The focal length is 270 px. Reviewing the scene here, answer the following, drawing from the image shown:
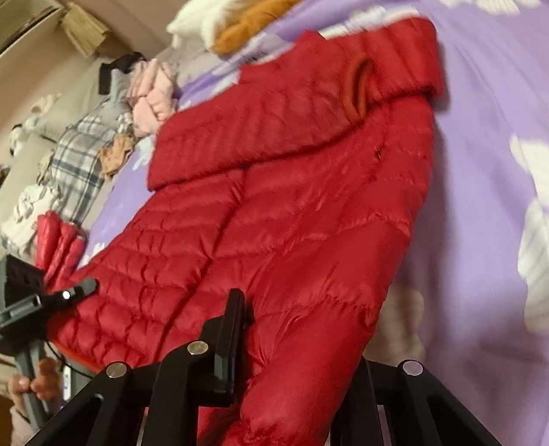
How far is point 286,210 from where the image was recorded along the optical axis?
0.708 feet

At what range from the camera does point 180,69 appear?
78.7 cm

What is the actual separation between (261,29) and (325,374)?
0.672m

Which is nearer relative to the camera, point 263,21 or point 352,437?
point 352,437

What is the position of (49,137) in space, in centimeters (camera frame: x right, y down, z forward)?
(-123.6, -48.2, 104.0)

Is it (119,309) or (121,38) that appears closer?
(119,309)

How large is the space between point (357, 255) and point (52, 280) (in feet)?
2.733

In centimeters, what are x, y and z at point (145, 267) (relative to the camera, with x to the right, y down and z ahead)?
(-13.0, 4.4, 24.8)

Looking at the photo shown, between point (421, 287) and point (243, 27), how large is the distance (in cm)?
64.1

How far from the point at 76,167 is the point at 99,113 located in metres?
0.357

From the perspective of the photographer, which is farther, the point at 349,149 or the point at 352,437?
the point at 349,149

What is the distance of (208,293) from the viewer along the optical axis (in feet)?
0.653

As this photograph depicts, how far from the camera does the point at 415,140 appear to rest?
0.164 m

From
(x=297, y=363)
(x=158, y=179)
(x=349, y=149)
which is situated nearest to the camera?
(x=297, y=363)

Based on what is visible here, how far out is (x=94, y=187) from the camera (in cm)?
89.0

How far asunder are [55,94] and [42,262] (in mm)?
1204

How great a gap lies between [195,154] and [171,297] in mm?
211

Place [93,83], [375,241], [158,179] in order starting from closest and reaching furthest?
1. [375,241]
2. [158,179]
3. [93,83]

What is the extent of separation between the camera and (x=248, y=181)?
277mm

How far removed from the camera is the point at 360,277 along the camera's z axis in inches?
3.40

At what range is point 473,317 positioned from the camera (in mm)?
113

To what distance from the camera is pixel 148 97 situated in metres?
0.725

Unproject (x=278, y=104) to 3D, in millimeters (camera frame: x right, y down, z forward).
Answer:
(5, -129, 275)
